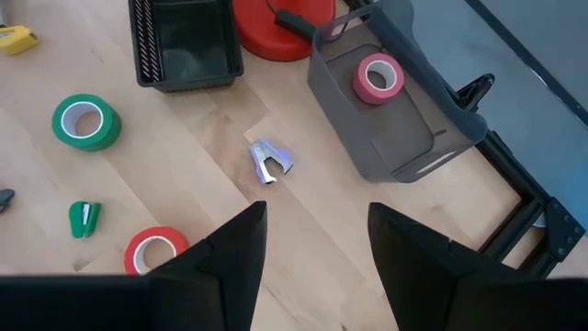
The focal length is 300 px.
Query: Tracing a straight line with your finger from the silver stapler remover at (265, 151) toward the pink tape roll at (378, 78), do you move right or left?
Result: Right.
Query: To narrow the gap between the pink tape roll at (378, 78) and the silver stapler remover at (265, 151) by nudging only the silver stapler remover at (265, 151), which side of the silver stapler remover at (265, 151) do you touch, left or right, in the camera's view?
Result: Left.
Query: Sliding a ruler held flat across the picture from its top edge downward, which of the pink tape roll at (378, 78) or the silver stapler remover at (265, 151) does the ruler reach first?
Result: The pink tape roll.
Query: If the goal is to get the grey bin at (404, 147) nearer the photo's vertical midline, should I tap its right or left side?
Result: Right.
